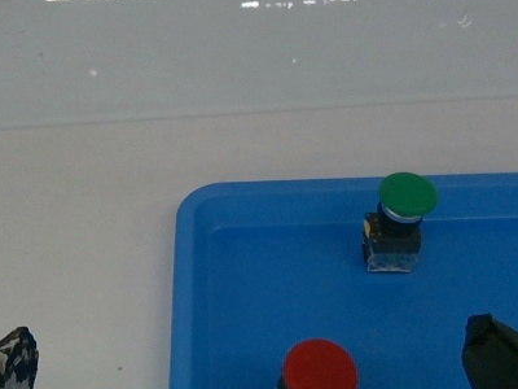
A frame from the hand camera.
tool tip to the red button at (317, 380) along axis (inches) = 4.4
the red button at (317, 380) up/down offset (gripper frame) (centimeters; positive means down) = 13.0
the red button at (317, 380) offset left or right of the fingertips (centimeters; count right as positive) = 4.7
